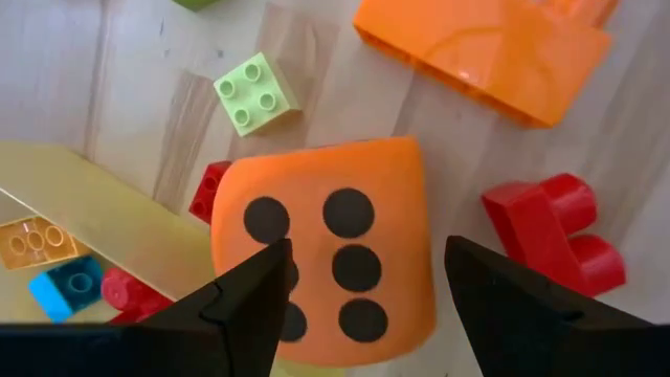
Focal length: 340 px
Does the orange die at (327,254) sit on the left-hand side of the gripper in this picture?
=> yep
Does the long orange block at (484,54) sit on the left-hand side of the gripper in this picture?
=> nope
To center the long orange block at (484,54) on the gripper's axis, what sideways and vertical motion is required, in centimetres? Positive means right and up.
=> 5, 6
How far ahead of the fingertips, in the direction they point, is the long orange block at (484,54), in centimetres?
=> 5
